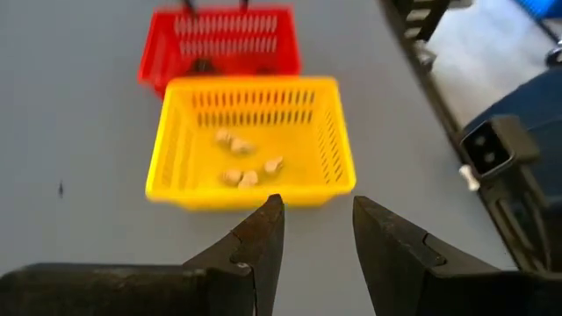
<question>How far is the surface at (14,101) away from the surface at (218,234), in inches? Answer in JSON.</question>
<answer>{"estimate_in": 11}</answer>
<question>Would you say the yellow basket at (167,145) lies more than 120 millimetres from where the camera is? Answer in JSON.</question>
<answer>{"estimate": true}</answer>
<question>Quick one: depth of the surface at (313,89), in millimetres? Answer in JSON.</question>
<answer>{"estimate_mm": 268}</answer>
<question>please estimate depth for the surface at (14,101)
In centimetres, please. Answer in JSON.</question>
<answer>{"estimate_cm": 31}</answer>
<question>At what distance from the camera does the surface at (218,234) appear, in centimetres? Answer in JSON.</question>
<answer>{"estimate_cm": 25}</answer>
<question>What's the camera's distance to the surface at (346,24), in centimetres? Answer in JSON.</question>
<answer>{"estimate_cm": 40}</answer>
